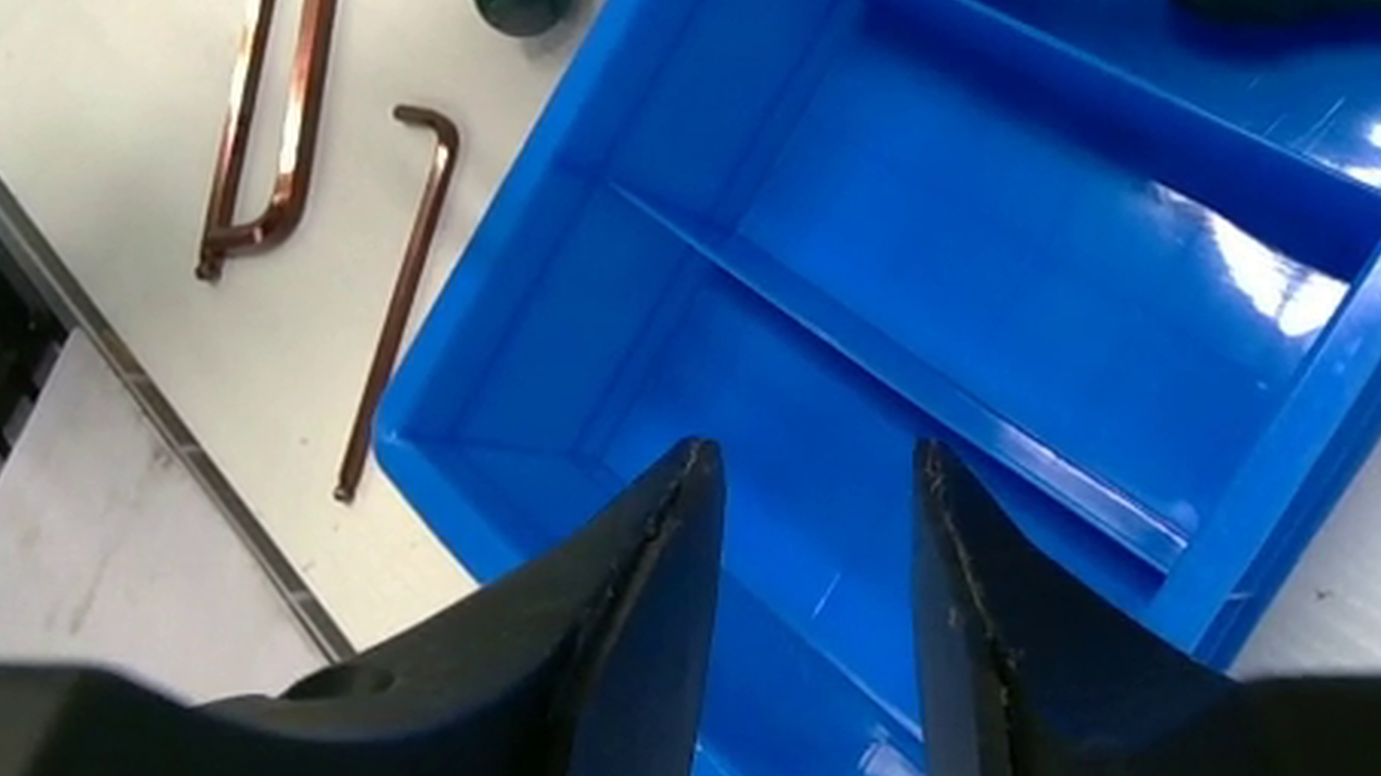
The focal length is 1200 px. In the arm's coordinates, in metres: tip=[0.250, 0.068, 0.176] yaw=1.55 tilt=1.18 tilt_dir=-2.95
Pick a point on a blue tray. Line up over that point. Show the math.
Blue tray: at (886, 165)
Going straight down, the gripper lands at: (1089, 533)
Gap right in the picture ≈ -0.067 m
Gap up in the picture ≈ 0.109 m
Picture right, in the arm's axes = (cos(yaw), sin(yaw)) = (cos(1.55), sin(1.55)) = (0.021, 1.000)
Picture up, in the arm's axes = (-sin(yaw), cos(yaw)) = (-1.000, 0.021)
Move = gap right × picture right + gap up × picture up = -0.067 × (0.021, 1.000) + 0.109 × (-1.000, 0.021) = (-0.110, -0.065) m
Goal = tip + move = (0.250, 0.068) + (-0.110, -0.065) = (0.140, 0.003) m
Length of the move = √((-0.110)² + (-0.065)²) = 0.128 m
Lined up before the move (within 0.02 m)? 0.128 ≥ 0.02, so no
